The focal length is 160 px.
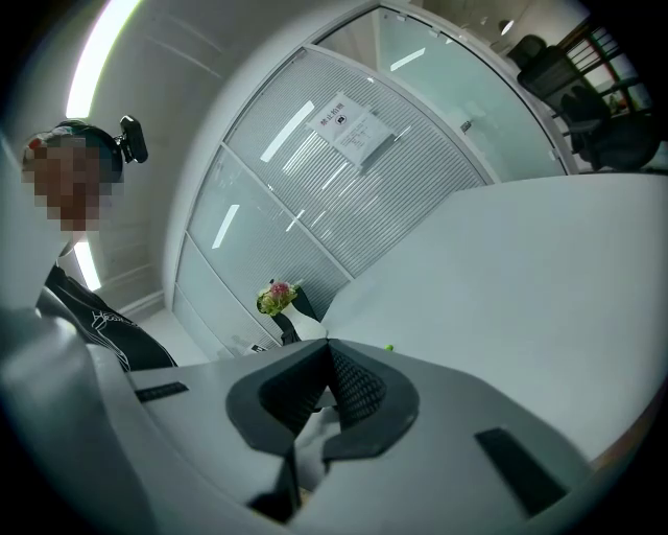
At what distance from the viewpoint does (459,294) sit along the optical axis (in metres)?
0.262

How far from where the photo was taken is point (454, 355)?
0.179m

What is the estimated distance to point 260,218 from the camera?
3.798ft

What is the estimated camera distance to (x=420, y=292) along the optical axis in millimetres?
382

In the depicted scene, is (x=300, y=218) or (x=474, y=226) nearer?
(x=474, y=226)

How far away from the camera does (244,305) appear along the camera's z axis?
1.509 meters

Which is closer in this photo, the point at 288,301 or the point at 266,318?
the point at 288,301

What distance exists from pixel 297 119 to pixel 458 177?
1.121 m

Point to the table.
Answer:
(542,273)

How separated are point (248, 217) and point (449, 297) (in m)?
1.378

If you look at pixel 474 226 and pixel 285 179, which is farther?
pixel 285 179

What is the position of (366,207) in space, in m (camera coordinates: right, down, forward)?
(0.207, -0.361, 0.944)

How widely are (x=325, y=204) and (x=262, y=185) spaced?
1.722ft

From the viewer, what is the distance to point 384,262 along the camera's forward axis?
2.788 ft

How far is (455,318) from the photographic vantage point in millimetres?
230

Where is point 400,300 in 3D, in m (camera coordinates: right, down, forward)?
(0.192, 0.102, 0.430)

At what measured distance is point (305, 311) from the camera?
1116 mm

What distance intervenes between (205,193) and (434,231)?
75.38 inches
